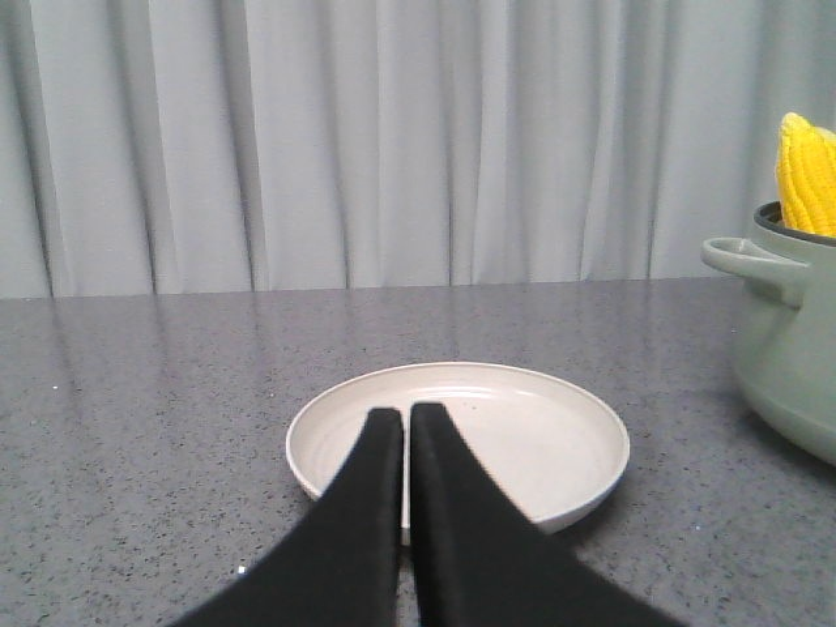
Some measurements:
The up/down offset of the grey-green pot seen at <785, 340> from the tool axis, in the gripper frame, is 8.9 cm down.
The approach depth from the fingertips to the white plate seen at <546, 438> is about 23.6 cm.
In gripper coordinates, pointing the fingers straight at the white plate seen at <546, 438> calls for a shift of 9.2 cm right and 16.2 cm down.
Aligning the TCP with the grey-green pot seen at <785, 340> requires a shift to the right.
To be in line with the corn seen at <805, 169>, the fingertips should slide 25.7 cm right.
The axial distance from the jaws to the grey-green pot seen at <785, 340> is 22.1 cm.
